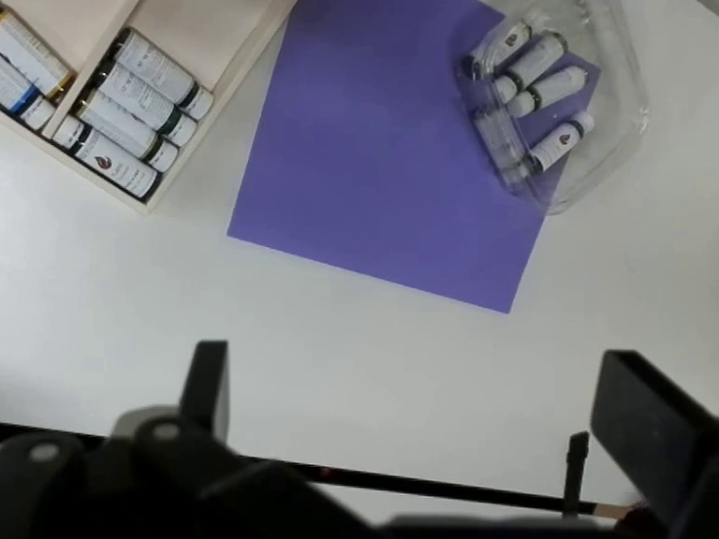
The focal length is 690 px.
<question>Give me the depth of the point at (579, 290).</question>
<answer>77.7 cm</answer>
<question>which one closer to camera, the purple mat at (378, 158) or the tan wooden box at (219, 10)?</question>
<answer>the tan wooden box</answer>
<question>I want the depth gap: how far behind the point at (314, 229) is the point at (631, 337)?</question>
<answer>24.3 cm</answer>
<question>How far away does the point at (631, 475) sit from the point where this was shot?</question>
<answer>15.1 cm</answer>
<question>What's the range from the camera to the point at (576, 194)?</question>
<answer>73.6 cm</answer>
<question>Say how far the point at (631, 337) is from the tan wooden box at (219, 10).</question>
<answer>60.0 cm</answer>
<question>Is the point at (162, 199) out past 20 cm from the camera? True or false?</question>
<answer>true</answer>
